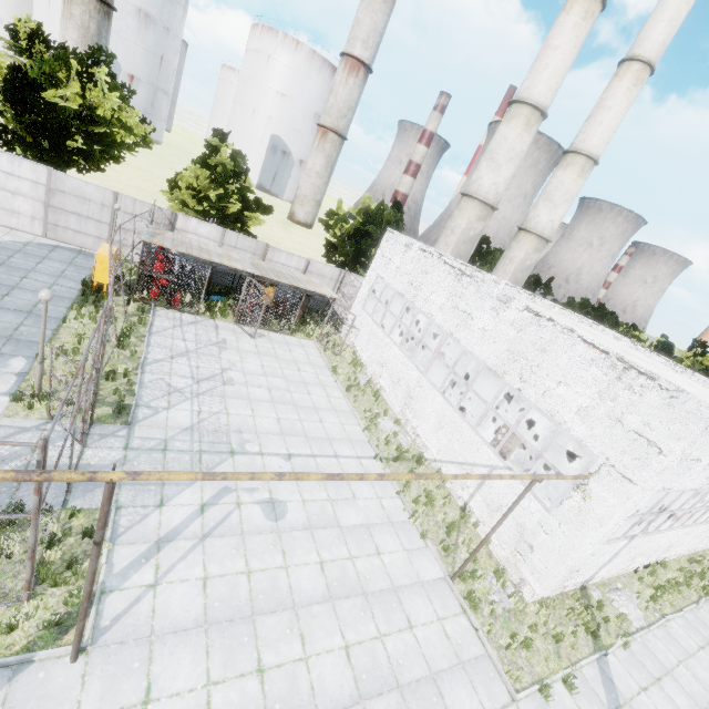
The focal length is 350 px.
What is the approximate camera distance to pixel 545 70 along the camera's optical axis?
22.3 meters

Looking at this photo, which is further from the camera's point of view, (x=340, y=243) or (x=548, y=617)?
(x=340, y=243)

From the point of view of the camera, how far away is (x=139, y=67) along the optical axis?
250 ft

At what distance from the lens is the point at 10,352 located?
11.5m

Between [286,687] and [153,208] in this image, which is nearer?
[286,687]

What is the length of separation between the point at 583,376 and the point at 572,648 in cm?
817

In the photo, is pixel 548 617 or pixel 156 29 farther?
pixel 156 29

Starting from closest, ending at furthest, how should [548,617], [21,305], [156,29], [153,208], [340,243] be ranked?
[548,617] < [21,305] < [153,208] < [340,243] < [156,29]

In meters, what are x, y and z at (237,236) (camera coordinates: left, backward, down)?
(7.63, -23.14, -7.70)

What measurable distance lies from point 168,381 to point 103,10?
62.2m

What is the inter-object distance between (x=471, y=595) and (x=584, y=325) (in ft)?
108

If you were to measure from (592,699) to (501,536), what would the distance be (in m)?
4.32

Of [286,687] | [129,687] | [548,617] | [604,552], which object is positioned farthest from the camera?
[604,552]

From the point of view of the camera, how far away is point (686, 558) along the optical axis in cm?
1828

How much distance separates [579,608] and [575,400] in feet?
24.1

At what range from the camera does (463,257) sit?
87.6ft

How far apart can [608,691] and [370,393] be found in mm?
13617

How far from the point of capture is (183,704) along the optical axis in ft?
20.6

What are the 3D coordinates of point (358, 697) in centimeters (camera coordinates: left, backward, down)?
(-8, -742, 717)

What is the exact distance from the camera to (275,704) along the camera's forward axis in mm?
6785

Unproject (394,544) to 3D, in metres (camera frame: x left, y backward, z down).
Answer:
(-1.29, -11.28, 6.05)

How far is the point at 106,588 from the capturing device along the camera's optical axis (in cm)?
725

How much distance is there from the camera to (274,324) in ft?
70.7
